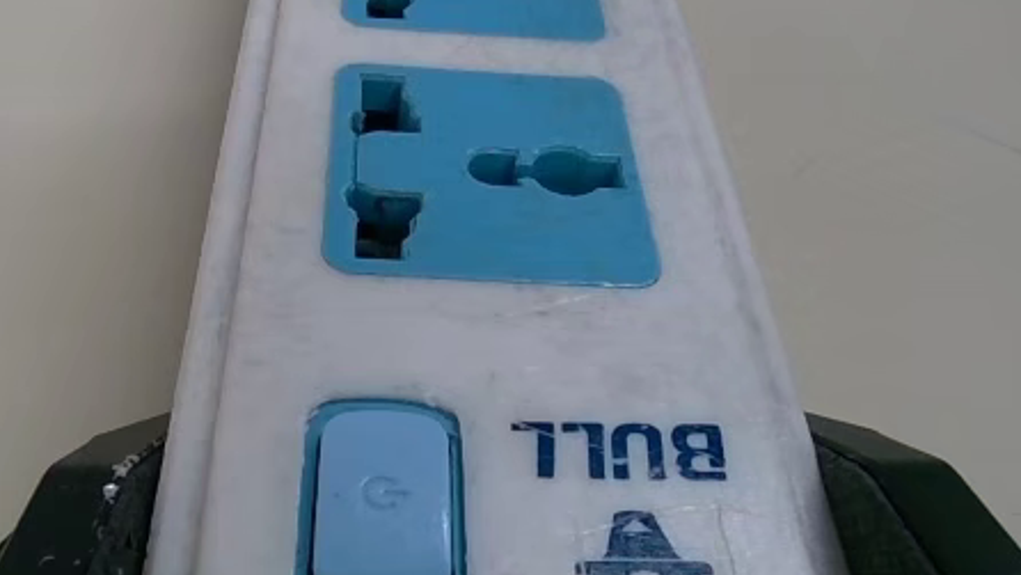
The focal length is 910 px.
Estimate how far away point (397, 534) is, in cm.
7.0
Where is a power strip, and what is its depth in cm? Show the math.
Pixel: (491, 227)
Endpoints: (171, 431), (751, 260)
Span in the image = sqrt((751 - 171)^2 + (431 - 260)^2) = 605 px
Real span: about 5.9 cm
Depth = focal length * real span / span in the image = 910 * 5.9 / 605 = 8.9 cm
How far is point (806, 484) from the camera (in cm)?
7.6
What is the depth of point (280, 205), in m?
0.093
